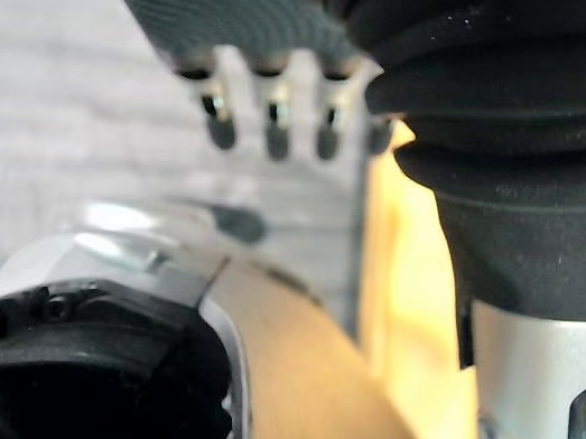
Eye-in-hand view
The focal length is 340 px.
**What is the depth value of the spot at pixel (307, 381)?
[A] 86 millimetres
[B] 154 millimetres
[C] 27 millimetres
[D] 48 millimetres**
[A] 86 millimetres

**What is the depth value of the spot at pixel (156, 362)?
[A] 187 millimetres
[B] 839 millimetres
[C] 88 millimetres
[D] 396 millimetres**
[C] 88 millimetres

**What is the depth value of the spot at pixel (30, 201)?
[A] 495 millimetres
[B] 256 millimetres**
[A] 495 millimetres

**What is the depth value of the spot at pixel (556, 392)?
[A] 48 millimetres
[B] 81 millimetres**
[B] 81 millimetres

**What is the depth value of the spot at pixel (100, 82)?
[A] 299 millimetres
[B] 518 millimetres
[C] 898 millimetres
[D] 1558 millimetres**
[B] 518 millimetres

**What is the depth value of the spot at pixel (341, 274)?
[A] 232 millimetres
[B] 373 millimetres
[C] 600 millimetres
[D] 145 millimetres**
[C] 600 millimetres

